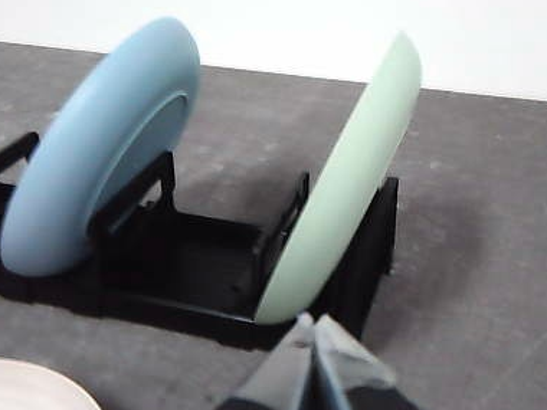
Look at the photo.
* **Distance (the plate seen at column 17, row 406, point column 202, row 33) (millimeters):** 599
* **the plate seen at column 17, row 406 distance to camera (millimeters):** 367
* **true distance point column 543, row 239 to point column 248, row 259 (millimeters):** 236
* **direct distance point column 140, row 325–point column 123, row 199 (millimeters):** 86
